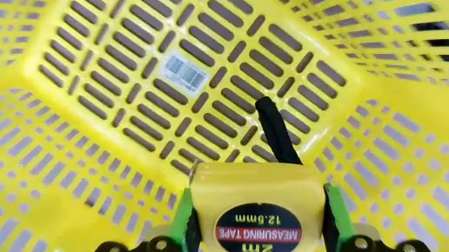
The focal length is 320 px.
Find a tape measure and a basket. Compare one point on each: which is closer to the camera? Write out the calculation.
Tape measure: pixel (260, 209), depth: about 12.1 cm
Basket: pixel (144, 11), depth: about 25.2 cm
Depths: 12.1 < 25.2
Closer to the camera: tape measure
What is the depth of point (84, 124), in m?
0.263
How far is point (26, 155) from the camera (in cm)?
18.9
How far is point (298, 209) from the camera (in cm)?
12.2
